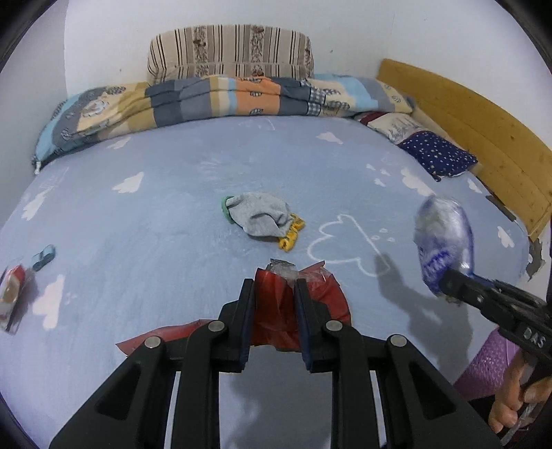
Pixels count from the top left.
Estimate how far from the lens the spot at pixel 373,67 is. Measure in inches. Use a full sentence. The range from the camera to the spot at pixel 373,67 is 39.2 inches.
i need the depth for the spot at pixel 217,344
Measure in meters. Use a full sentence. Along the camera's viewing axis, the spot at pixel 217,344 is 0.070 meters out.
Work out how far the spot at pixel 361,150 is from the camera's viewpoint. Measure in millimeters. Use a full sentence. The range from the camera to the spot at pixel 361,150 is 592 millimeters.
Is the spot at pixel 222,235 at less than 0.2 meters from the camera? No
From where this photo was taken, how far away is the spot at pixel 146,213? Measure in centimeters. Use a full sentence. The range from the camera to the spot at pixel 146,213 is 30.9 centimeters.
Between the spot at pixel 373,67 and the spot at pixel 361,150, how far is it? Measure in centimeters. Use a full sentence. As the crow flies, the spot at pixel 361,150 to the spot at pixel 373,67 is 101.2 centimeters.
